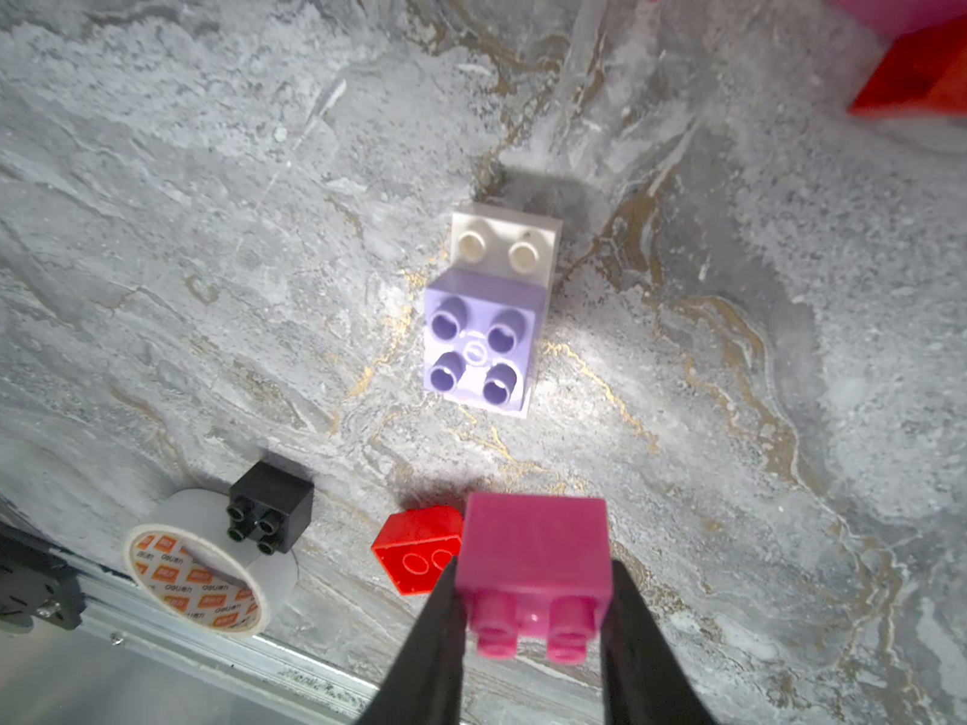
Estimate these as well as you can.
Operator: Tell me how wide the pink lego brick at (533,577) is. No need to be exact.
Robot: 31 millimetres or so.
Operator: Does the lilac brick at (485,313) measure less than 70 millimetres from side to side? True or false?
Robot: true
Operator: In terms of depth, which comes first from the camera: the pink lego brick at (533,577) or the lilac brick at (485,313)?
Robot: The pink lego brick is nearer the lens.
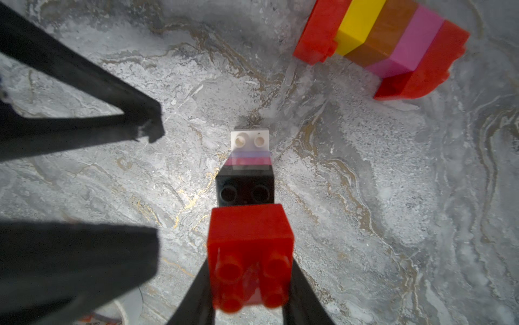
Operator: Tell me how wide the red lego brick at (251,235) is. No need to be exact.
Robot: 33 millimetres or so.
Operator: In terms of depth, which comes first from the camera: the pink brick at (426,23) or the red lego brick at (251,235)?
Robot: The red lego brick is nearer the lens.
